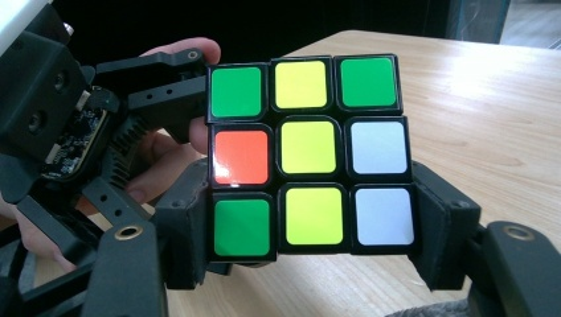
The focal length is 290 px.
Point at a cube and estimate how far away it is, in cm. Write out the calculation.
Position in the image: (307, 156)
Endpoints: (211, 163), (409, 151)
Apparent span = √((409 - 211)² + (163 - 151)²) = 198 px
Physical span ≈ 5.7 cm
Depth = focal length × physical span / apparent span = 290 × 5.7 / 198 = 8.3 cm
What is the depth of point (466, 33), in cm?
161.3
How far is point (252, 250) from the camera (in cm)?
7.8
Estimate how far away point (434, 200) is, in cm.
7.2
